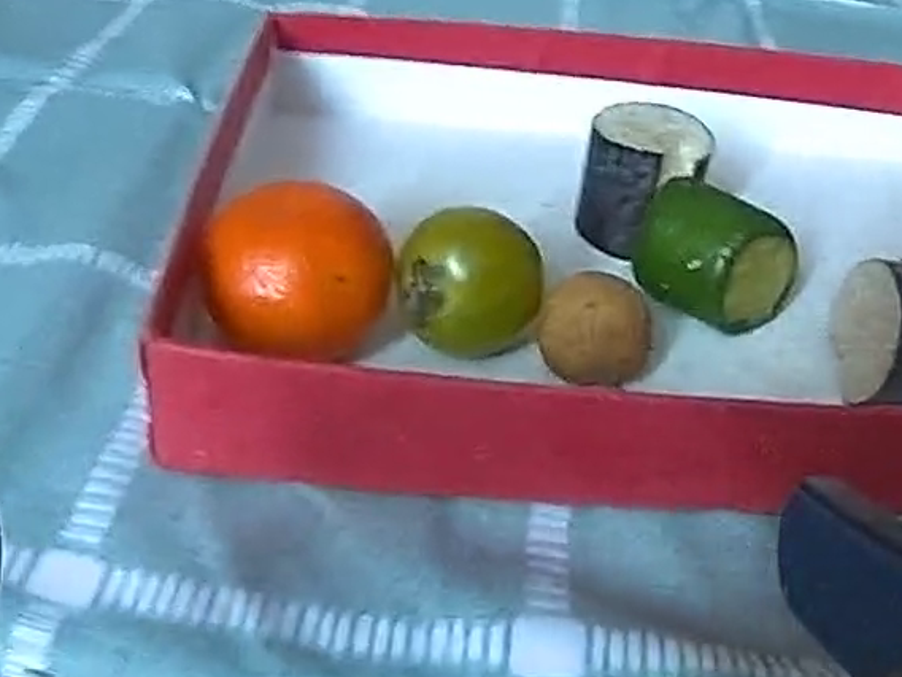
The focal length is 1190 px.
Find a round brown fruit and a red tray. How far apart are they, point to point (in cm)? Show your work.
Round brown fruit: pixel (594, 331), depth ≈ 26.1 cm
Red tray: pixel (418, 116), depth ≈ 39.1 cm
Gap in the image plane ≈ 6.7 cm
Depth gap = 39.1 - 26.1 = 13.0 cm
Straight-line distance = sqrt(gap in the image plane^2 + depth gap^2) = sqrt(6.7^2 + 13.0^2) = 14.6 cm
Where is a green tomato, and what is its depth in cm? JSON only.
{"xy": [470, 274], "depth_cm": 26.5}
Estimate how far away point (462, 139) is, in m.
0.382
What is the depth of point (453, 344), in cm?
26.8
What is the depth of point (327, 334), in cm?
24.8
